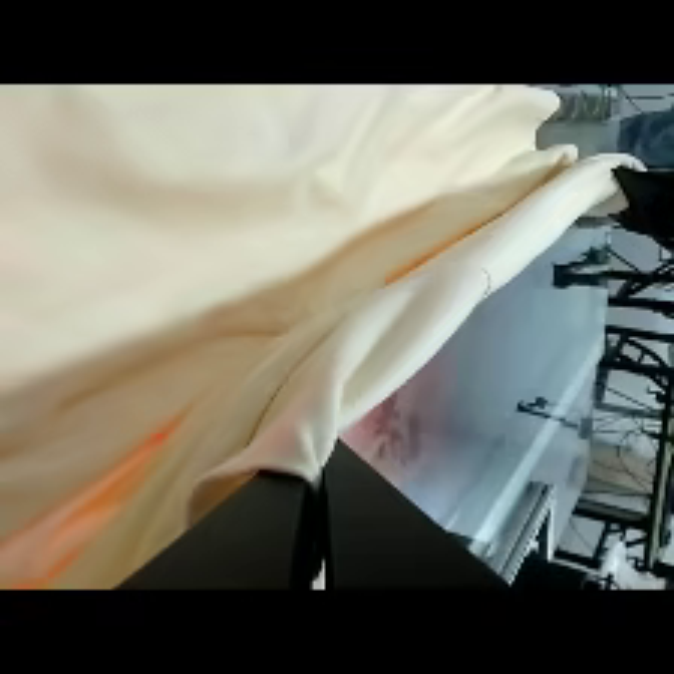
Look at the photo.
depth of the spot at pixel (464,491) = 70.0 cm
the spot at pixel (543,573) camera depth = 82.7 cm
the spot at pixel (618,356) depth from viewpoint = 299.2 cm
